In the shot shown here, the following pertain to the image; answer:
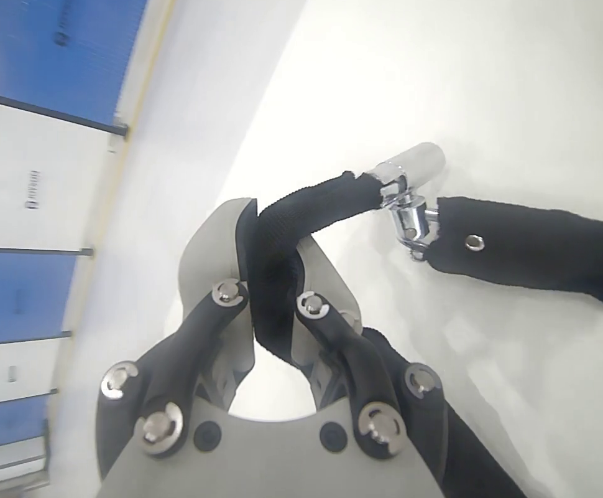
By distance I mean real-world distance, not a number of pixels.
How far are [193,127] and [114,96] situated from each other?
123.7cm

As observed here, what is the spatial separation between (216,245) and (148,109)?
2585 millimetres

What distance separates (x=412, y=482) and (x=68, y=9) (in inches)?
112.16

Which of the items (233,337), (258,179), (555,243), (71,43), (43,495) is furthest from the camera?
(43,495)

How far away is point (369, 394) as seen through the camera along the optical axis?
6.8 centimetres

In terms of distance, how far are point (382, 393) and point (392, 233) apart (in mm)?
119

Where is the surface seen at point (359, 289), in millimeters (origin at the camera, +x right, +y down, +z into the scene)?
(35, 25, 188)

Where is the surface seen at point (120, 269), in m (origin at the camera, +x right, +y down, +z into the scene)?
(-1.480, 0.171, 2.303)

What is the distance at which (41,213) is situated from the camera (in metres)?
2.378

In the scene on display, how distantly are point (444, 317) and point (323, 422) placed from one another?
0.372 ft

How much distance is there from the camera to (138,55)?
7.082 feet

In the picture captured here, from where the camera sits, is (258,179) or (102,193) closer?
(258,179)

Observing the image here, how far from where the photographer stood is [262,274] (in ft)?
0.382

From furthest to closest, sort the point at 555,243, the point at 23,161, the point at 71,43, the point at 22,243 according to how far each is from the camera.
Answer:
1. the point at 22,243
2. the point at 23,161
3. the point at 71,43
4. the point at 555,243

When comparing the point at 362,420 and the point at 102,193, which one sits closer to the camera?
the point at 362,420

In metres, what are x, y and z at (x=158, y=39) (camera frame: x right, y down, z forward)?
(-1.112, -1.639, 2.093)

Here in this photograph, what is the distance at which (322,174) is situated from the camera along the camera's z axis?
8.21 inches

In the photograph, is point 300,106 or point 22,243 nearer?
point 300,106

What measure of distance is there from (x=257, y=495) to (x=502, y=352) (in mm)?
132

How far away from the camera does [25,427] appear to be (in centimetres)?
318.0

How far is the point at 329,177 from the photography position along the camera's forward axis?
205 millimetres

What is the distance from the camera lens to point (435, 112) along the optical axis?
160 millimetres

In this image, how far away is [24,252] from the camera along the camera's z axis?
8.055 ft
